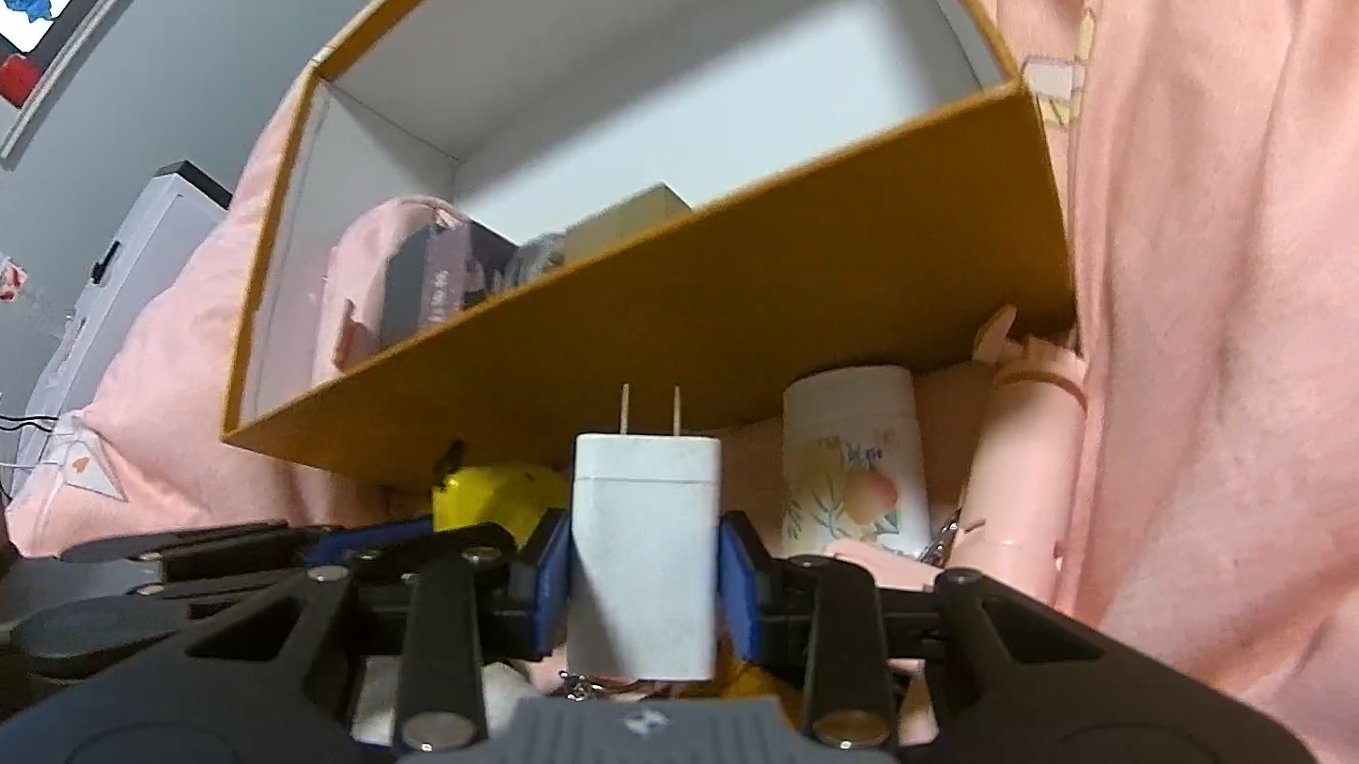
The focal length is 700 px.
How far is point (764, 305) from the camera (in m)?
0.170
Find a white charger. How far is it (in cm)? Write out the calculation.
Pixel: (646, 498)
Opposite edges: (640, 678), (648, 434)
Size in pixels = √((648 - 640)² + (678 - 434)²) = 244 px
Physical size ≈ 4.9 cm
Depth = focal length × physical size / size in pixels = 700 × 4.9 / 244 = 14.1 cm
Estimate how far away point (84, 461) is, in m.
0.282
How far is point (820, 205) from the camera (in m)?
0.133
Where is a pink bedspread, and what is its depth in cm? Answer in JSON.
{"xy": [1225, 222], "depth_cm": 10.8}
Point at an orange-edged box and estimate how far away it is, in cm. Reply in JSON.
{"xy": [713, 2], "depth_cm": 31.9}
